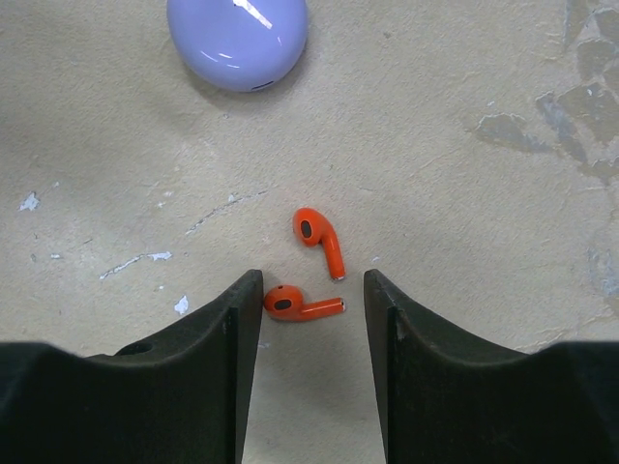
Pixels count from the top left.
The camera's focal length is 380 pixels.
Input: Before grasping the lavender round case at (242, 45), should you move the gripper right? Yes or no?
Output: No
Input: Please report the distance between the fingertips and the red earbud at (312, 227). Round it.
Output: 0.02 metres
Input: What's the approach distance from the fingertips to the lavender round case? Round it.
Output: 0.05 metres
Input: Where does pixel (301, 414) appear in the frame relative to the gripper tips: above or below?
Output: Below
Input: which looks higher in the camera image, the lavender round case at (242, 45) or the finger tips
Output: The lavender round case at (242, 45)
